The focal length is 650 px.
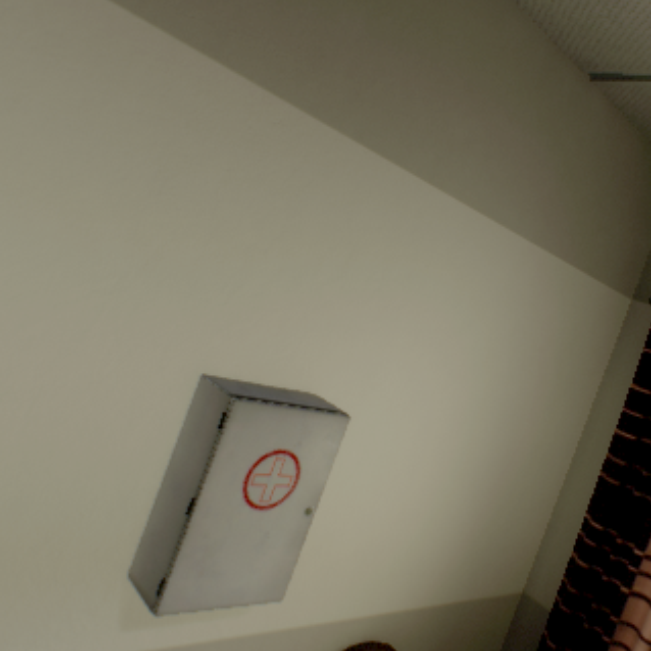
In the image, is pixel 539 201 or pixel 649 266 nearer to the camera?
pixel 539 201

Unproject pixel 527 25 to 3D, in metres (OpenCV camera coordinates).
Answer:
(0.71, -1.06, 2.18)

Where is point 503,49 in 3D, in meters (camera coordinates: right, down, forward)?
(0.62, -0.95, 2.15)

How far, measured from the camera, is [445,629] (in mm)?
2937

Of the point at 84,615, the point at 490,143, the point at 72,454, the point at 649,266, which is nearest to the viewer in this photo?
the point at 72,454

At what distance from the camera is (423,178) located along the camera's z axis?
2.11 m

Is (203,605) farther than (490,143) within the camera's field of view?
No

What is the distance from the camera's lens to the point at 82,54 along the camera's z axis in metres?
1.49

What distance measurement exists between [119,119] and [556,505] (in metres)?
2.71

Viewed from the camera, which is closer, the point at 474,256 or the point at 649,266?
the point at 474,256

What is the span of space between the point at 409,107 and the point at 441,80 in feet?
0.52

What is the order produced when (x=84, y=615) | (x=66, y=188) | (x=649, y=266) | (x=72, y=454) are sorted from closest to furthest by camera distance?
(x=66, y=188)
(x=72, y=454)
(x=84, y=615)
(x=649, y=266)

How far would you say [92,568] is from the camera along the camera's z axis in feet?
6.10

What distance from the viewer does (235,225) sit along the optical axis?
1796 mm

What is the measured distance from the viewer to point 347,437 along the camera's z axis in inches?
88.6

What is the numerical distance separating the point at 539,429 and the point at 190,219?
6.43 ft

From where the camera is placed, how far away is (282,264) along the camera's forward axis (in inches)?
75.2

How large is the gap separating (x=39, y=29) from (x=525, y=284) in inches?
73.0

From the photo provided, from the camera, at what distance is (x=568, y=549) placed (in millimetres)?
3113

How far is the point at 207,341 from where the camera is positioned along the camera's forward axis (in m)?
1.85

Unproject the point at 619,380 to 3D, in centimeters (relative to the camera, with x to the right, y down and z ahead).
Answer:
(148, 28, 308)

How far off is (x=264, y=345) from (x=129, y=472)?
479 millimetres

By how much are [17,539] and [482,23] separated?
1.98 meters
